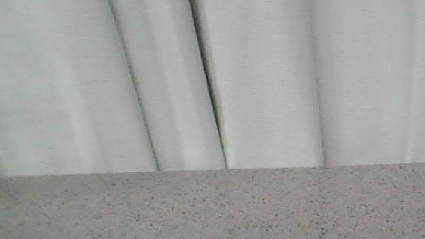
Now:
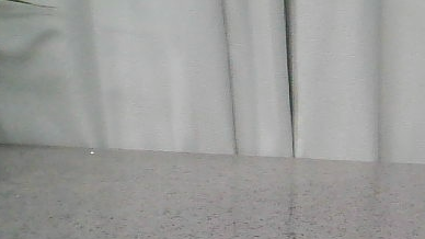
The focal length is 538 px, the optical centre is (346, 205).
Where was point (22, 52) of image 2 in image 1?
out of view
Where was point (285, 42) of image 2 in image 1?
[196, 40]
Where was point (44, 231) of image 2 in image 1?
out of view
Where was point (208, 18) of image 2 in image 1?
[94, 16]
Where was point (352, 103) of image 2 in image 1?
[286, 105]
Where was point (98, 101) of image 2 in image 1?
out of view
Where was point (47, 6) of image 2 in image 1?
out of view
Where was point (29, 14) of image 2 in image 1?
out of view
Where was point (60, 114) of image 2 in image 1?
out of view
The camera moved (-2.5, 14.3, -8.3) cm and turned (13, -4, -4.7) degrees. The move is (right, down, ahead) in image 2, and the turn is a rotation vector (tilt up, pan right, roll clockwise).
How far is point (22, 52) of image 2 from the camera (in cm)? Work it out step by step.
In image 1: out of view, so can't triangulate
Depth by eye ≈ 63.5 cm
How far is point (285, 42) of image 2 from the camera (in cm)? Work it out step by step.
In image 1: (196, 40)
Lens distortion: small
Corrected for the turn = (196, 40) rotated by (-13, 4, 4.7) degrees = (250, 159)
Parallax in y = 159 − 42 = 117 px
Pixels from centre = 159 − 205 = -46 px
Depth = (focal length × move down − pixels from centre × move ahead) ÷ parallax = (538 × 14.3 − (-46) × (-8.3)) ÷ 117 = (7693.4 − 381.8) ÷ 117 = 7311.6 ÷ 117 = 62.5 cm
